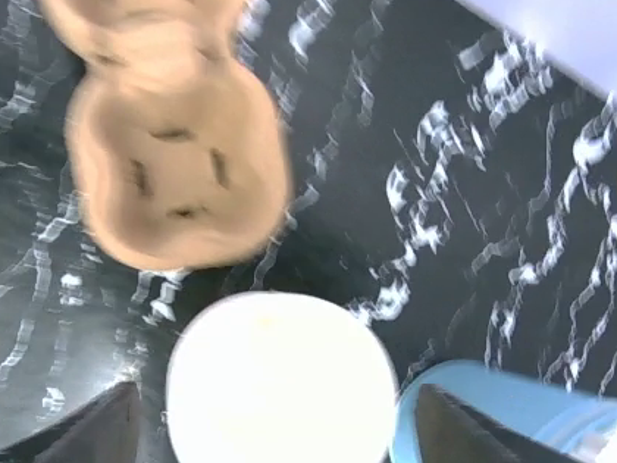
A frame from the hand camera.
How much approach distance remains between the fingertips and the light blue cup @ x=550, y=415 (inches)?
2.3 inches
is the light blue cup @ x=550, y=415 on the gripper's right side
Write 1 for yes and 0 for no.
1
